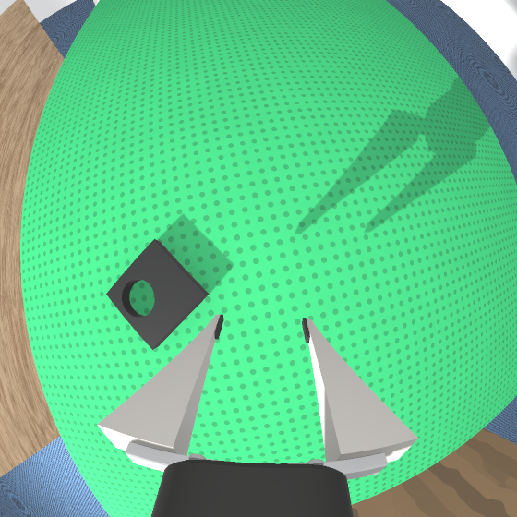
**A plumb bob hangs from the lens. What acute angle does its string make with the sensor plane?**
82°

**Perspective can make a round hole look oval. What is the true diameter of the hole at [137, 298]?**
31 mm

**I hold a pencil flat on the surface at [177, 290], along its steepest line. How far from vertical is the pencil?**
90°

